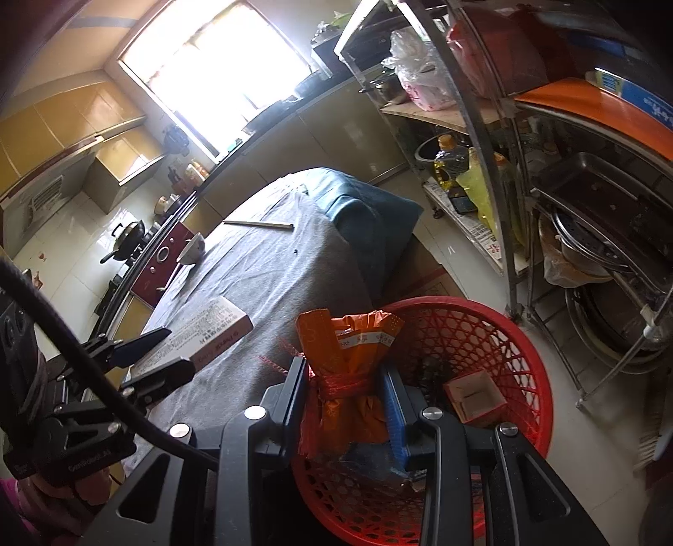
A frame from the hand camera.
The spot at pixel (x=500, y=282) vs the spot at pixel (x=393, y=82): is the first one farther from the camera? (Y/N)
Y.
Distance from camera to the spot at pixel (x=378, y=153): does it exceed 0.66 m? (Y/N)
Y.
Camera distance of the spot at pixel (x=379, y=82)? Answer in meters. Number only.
0.63
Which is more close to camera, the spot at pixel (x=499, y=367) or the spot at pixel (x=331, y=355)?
spot at pixel (x=331, y=355)
